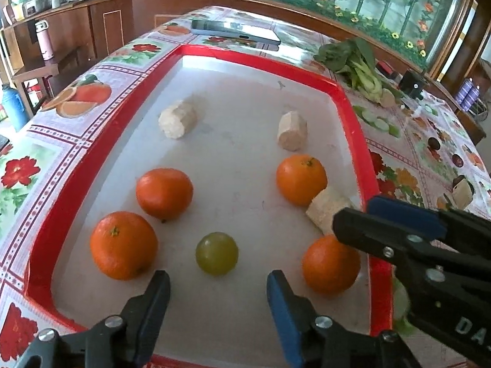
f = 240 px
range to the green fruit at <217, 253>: 4.7 inches
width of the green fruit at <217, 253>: 0.9 inches
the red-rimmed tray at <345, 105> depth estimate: 8.5 inches
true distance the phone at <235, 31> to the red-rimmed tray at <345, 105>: 10.4 inches
